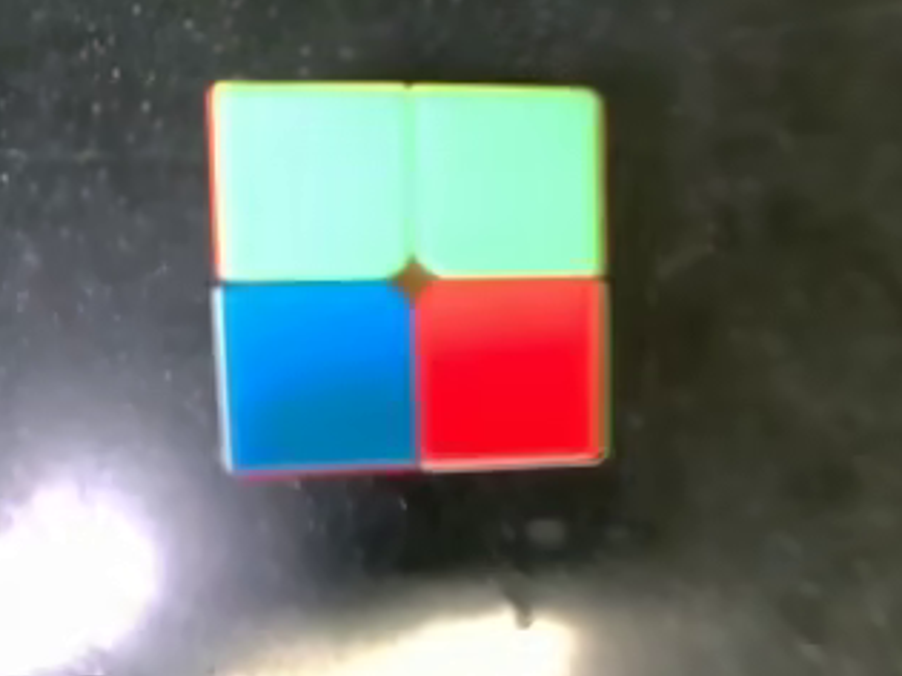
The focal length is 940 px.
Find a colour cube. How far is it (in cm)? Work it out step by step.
Location: (408, 196)
Edges: (215, 280), (602, 273)
Size in pixels = sqrt((602 - 215)**2 + (280 - 273)**2) = 387 px
Physical size ~ 5.0 cm
Depth = focal length * physical size / size in pixels = 940 * 5.0 / 387 = 12.1 cm
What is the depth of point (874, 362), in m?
0.187
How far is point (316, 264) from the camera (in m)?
0.121
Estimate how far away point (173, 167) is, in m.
0.164
